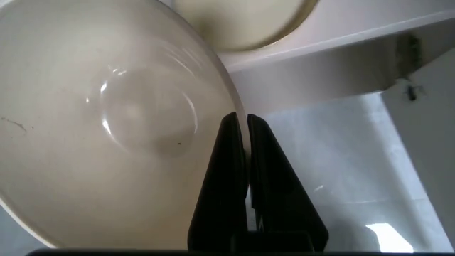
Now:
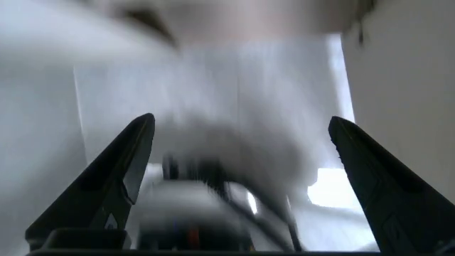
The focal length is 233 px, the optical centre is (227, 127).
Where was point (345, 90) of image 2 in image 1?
[396, 149]
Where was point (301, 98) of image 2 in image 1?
[343, 163]
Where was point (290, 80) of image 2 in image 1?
[327, 144]
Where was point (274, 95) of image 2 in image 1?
[311, 162]
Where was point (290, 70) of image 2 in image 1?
[325, 133]
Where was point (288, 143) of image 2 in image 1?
[338, 218]
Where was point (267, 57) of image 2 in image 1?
[296, 121]
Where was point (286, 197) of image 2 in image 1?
out of view
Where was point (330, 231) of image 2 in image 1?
out of view
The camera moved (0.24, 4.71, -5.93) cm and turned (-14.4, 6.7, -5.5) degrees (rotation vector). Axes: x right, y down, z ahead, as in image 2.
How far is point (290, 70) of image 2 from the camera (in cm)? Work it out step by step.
Same point in image 1: (325, 133)
Lens distortion: small
Corrected for the turn = (325, 133) rotated by (14.4, -6.7, 5.5) degrees = (298, 83)
Disparity in y = 83 - 70 = 13 px
Pixels from centre = 83 - 127 = -44 px
Depth = (focal length · move down - pixels from centre · move ahead) / disparity = (233 · 4.71 - (-44) · (-5.93)) / 13 = (1097.43 - 260.92) / 13 = 836.51 / 13 = 64.3 cm
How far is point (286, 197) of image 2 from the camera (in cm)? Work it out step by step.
Same point in image 1: out of view, so can't triangulate
Estimated depth ≈ 74.5 cm
